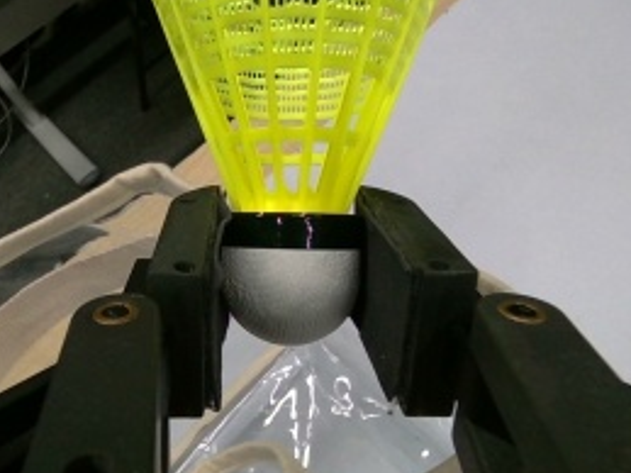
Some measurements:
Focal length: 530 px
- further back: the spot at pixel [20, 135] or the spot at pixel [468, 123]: spot at pixel [20, 135]
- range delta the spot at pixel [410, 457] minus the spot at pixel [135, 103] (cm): -118.7
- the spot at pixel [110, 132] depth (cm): 142.9
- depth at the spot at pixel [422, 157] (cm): 41.8
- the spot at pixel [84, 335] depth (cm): 6.6
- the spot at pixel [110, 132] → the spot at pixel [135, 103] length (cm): 12.2
